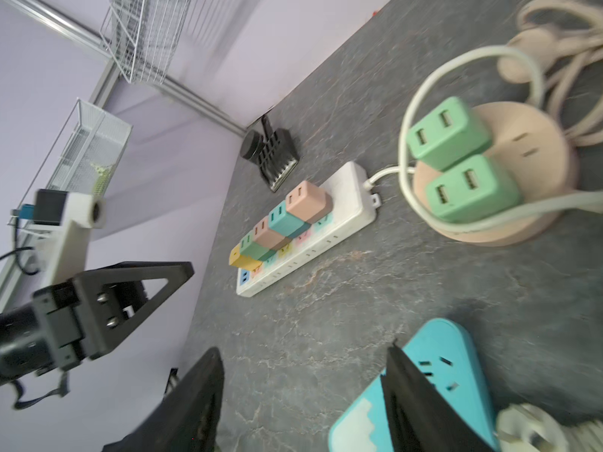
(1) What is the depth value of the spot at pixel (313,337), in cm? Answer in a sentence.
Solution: The depth of the spot at pixel (313,337) is 31.9 centimeters.
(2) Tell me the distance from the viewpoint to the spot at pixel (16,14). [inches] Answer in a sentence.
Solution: From the lens, the spot at pixel (16,14) is about 22.8 inches away.
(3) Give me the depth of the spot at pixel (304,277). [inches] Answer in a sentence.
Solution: From where the picture was taken, the spot at pixel (304,277) is about 14.5 inches away.
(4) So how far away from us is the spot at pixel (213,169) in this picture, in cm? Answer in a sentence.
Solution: The z-distance from the camera to the spot at pixel (213,169) is 79.8 centimeters.
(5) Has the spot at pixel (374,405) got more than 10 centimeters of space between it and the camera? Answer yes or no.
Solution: Yes
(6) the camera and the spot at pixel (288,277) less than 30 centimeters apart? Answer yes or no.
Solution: No
